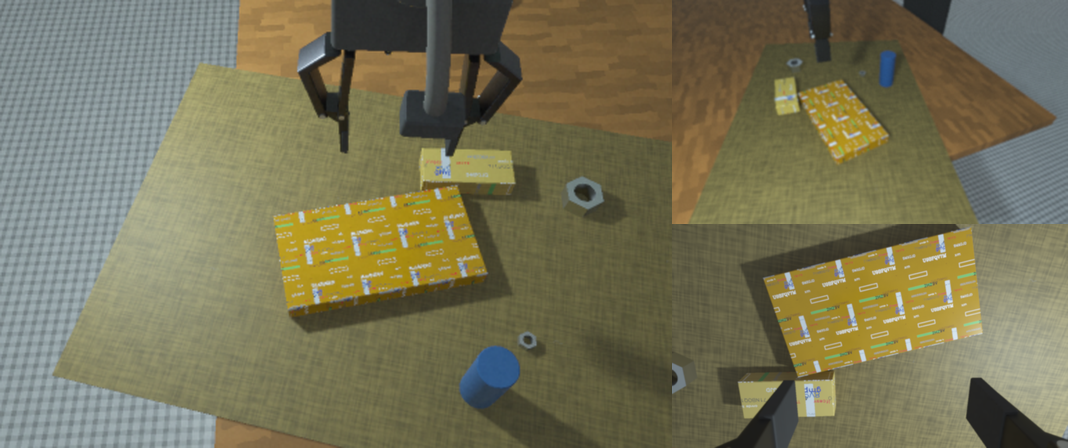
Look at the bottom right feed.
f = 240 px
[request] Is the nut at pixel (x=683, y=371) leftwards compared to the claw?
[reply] Yes.
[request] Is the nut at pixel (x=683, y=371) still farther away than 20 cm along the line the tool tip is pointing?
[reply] No.
